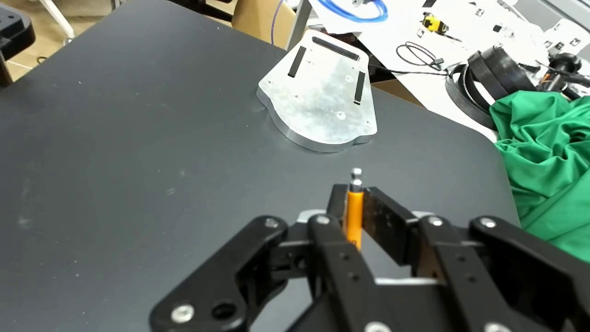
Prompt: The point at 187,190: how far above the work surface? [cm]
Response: About 0.0 centimeters.

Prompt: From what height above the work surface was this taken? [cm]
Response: About 32.5 centimeters.

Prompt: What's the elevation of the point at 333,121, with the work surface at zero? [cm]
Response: About 1.8 centimeters.

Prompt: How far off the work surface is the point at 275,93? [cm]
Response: About 1.8 centimeters.

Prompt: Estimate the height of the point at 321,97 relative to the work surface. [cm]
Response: About 1.9 centimeters.

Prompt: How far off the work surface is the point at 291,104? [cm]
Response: About 1.8 centimeters.

